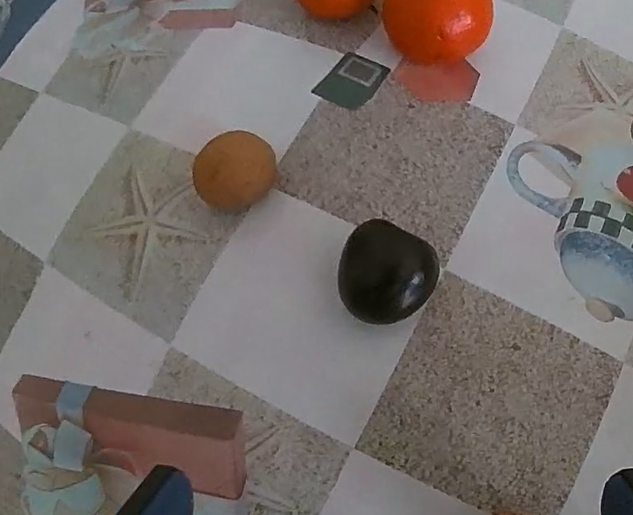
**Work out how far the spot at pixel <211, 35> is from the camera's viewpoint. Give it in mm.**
I'd say 194 millimeters.

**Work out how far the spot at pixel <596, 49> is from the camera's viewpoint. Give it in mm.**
I'd say 170 millimeters.

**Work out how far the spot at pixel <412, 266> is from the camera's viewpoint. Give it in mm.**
I'd say 132 millimeters.

